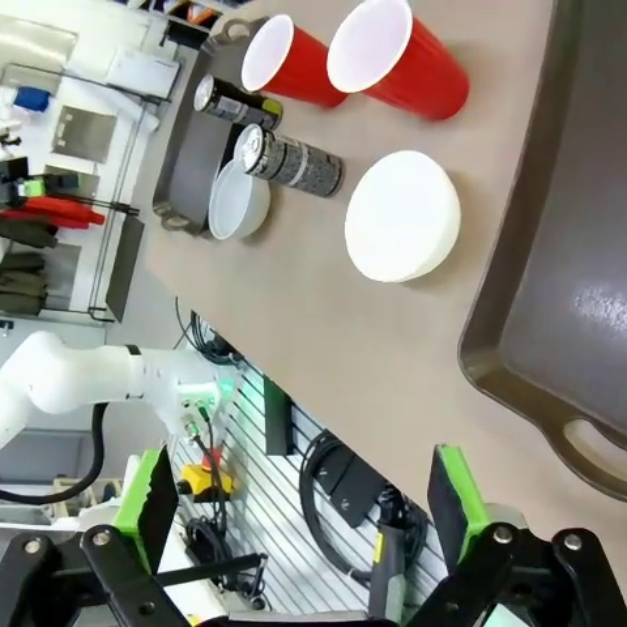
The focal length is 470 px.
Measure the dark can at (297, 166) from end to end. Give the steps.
Real span ≈ 12.1 cm
Opposite edges: (236, 143), (340, 182)
Apparent span = √((340 − 236)² + (182 − 143)²) = 111 px
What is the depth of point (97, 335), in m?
4.737
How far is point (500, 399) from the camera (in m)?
0.312
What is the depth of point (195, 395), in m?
0.915
